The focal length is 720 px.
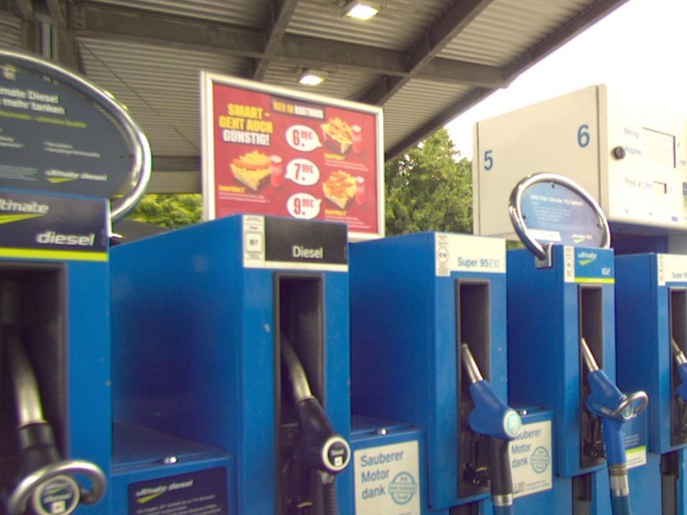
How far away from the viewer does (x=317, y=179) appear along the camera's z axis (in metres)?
1.54

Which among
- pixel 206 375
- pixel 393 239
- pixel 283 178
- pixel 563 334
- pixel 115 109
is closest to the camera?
pixel 115 109

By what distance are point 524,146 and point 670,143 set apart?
1.42 ft

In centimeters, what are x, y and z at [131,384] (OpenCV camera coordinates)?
(-66, 39, 236)

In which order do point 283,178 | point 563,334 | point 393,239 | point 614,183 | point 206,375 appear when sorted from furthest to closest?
point 206,375 > point 563,334 > point 614,183 > point 393,239 > point 283,178

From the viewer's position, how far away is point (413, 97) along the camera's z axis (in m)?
1.53

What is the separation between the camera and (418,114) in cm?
158

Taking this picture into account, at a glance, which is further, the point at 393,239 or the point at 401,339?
the point at 401,339

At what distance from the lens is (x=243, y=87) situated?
158cm

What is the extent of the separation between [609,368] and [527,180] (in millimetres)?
20836

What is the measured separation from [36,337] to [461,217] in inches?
35.0

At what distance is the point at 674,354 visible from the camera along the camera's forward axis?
2.25m

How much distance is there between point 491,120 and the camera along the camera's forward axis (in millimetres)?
2170

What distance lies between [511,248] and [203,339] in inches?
40.1

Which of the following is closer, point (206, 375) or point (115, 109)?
point (115, 109)

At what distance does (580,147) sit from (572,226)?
0.24 metres

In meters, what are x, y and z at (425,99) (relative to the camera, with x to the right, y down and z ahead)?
(0.18, -0.32, 1.53)

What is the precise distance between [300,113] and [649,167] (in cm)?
112

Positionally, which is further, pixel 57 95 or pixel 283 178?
pixel 283 178

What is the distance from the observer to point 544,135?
1999 millimetres

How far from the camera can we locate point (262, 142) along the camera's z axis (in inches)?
57.2

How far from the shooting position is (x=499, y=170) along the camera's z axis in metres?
2.18

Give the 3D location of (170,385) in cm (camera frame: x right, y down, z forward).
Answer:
(-56, 41, 244)
